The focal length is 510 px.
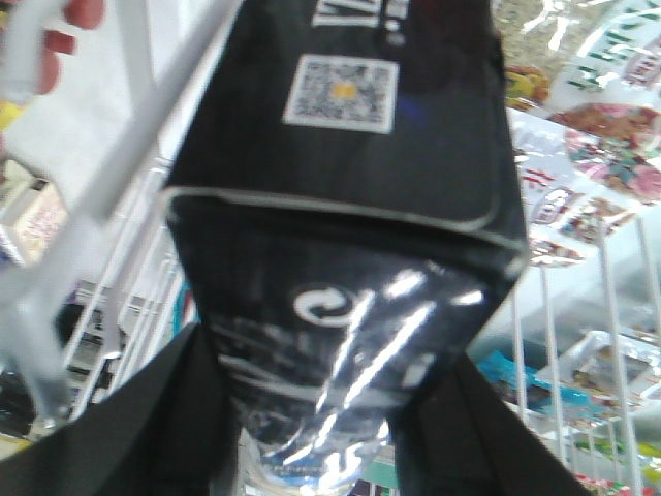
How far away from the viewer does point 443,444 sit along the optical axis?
0.259 ft

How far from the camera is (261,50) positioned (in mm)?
68

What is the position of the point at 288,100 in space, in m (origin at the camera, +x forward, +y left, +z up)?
(0.063, 0.004, 0.016)

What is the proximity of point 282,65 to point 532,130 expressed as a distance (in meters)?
0.310

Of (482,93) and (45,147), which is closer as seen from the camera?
(482,93)

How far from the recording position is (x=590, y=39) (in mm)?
310

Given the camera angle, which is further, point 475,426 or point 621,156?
point 621,156

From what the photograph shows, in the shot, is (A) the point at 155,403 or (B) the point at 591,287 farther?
(B) the point at 591,287

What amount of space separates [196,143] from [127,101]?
537mm

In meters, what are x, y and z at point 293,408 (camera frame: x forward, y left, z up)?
(0.087, 0.004, -0.031)

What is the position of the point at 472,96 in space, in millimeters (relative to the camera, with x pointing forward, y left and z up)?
(65, -20, 17)

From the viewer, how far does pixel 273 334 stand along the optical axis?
71 mm

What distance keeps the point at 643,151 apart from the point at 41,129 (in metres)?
0.623

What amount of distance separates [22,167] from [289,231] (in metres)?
0.747

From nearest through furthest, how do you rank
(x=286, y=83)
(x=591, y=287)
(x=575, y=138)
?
(x=286, y=83) < (x=575, y=138) < (x=591, y=287)

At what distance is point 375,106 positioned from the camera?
0.063 m

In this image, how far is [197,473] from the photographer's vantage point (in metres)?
0.076

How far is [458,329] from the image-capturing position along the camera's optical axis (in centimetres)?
6.6

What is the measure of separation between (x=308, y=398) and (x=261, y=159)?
1.73 inches

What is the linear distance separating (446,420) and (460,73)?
2.15 inches

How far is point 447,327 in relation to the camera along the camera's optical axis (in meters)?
0.065

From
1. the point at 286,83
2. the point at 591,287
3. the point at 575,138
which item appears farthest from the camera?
the point at 591,287

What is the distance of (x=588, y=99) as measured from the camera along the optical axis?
0.347m
